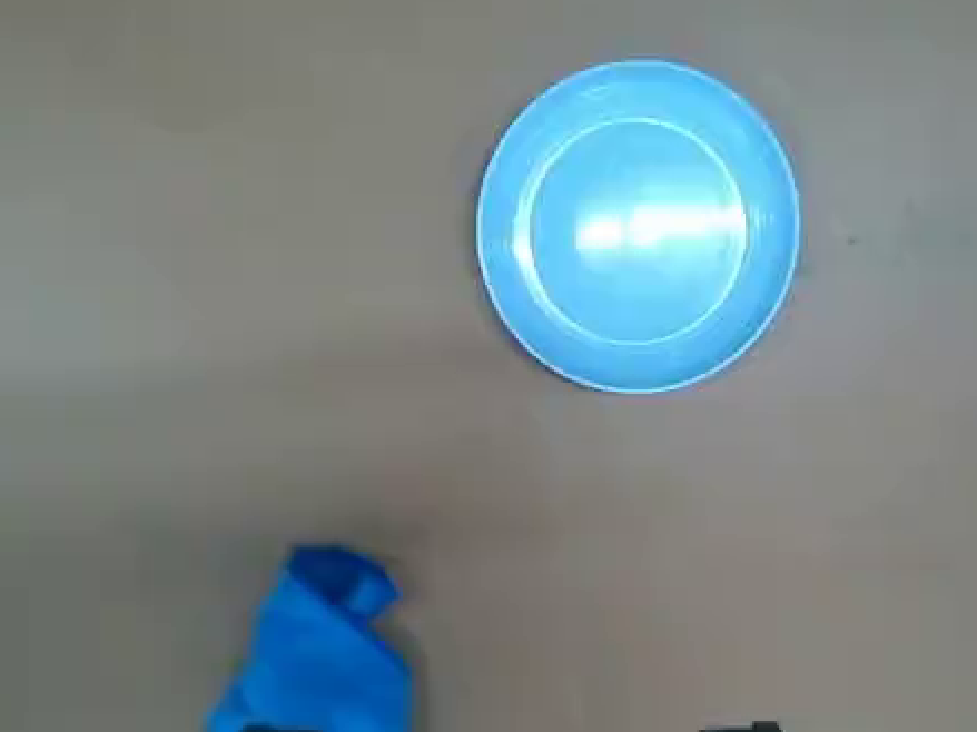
| the blue cloth depth estimate (cm) | 56.0 |
| object width the light blue plastic plate (cm) | 19.8 |
| the blue cloth at (319, 673) ↔ the light blue plastic plate at (639, 205) distance (cm) | 36.3 |
| camera-to-light blue plastic plate distance (cm) | 53.9 |
